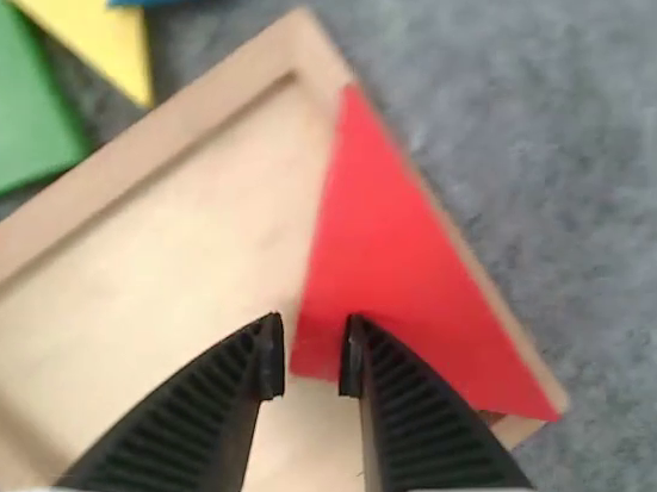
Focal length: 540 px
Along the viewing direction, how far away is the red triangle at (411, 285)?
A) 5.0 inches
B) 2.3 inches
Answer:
A
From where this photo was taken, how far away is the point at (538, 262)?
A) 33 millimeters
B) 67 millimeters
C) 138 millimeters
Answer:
C
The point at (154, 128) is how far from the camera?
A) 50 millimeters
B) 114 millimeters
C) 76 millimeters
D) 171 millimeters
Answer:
B
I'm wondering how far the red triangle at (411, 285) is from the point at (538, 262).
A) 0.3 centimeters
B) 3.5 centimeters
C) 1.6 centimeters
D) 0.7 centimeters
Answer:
B
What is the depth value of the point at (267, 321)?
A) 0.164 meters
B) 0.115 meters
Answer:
B
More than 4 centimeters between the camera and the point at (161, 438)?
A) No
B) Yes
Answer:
B
